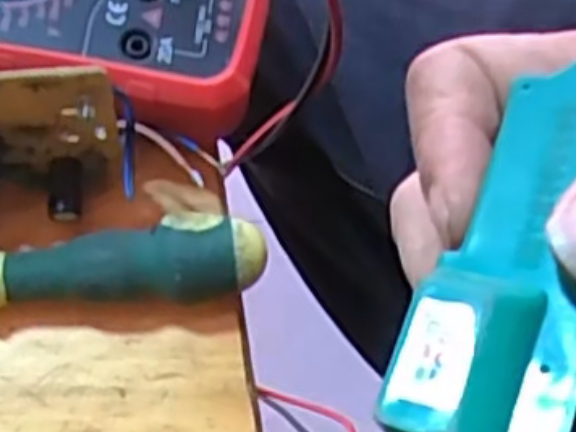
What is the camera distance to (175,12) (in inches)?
10.57

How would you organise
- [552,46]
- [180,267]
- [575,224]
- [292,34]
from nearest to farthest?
1. [575,224]
2. [552,46]
3. [180,267]
4. [292,34]

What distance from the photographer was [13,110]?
24.4 centimetres

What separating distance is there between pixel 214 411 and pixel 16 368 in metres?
0.058

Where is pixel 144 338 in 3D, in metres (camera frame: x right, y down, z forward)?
(-0.042, 0.036, 0.275)

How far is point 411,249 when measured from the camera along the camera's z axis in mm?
225

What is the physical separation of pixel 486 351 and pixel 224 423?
109 millimetres

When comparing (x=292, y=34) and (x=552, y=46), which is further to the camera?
(x=292, y=34)

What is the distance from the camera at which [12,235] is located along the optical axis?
28.1cm

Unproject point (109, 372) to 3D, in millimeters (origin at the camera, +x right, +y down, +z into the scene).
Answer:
(-52, 45, 270)

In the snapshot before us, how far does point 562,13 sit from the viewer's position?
0.507 meters

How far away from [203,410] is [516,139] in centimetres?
12.0

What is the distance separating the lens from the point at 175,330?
0.276 metres

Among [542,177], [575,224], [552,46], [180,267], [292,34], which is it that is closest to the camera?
[575,224]

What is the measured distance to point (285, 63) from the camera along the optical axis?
529mm

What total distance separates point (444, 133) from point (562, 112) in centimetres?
2.4

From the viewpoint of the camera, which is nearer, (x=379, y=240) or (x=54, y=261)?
(x=54, y=261)

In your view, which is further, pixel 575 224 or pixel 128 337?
pixel 128 337

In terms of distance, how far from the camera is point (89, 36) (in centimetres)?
26.0

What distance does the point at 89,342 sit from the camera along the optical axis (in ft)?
0.893

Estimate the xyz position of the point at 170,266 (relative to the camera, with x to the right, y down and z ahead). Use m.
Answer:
(-0.032, 0.014, 0.258)

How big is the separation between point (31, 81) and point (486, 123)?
110mm
